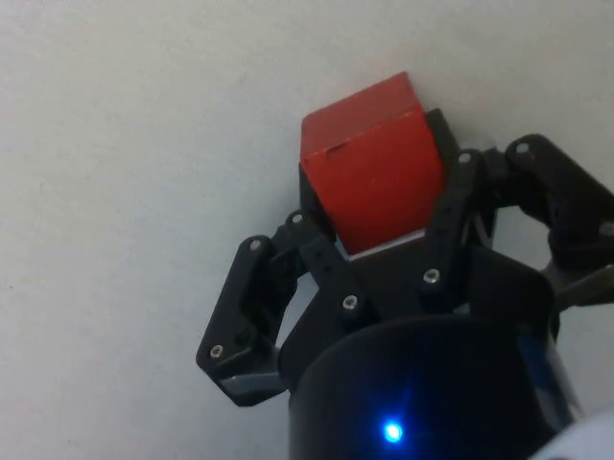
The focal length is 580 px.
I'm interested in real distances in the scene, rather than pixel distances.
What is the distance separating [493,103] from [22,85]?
0.208 meters

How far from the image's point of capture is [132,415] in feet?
1.165

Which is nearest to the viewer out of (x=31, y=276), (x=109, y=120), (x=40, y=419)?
(x=109, y=120)

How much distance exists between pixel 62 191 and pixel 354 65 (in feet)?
0.488

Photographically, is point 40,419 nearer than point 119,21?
No

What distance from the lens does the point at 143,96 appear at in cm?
25.8

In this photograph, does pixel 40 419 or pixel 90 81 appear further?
pixel 40 419

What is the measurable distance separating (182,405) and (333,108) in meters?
0.205

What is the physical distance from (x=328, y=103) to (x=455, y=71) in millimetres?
57

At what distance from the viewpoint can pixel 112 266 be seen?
302 mm

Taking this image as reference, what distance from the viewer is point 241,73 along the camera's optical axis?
25.5cm

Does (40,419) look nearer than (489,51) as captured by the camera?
No

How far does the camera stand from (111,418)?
35.6cm

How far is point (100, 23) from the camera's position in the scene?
0.243m

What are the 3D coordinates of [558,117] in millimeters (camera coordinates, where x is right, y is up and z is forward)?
(115, 57, 271)

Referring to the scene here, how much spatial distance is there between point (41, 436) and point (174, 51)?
0.831ft

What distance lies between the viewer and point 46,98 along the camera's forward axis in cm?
25.7

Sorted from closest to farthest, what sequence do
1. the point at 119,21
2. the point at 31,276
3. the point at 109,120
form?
the point at 119,21
the point at 109,120
the point at 31,276

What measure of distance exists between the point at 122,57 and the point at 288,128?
0.077m

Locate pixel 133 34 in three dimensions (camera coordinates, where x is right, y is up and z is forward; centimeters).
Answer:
(-7.3, 8.6, 24.5)

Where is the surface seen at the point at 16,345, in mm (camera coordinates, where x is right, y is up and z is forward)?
(-161, -58, 325)

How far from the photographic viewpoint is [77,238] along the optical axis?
0.293 m

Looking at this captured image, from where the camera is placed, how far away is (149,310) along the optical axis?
31.7 cm
